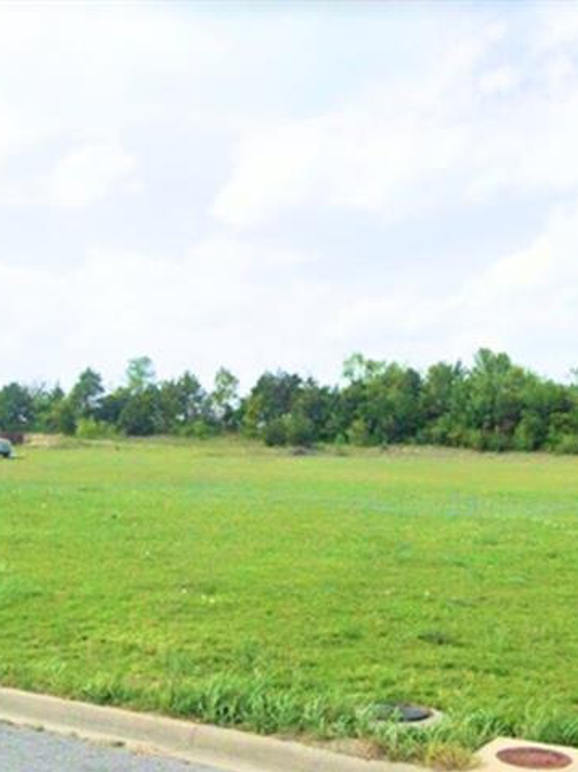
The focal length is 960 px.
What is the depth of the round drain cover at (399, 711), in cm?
546.5
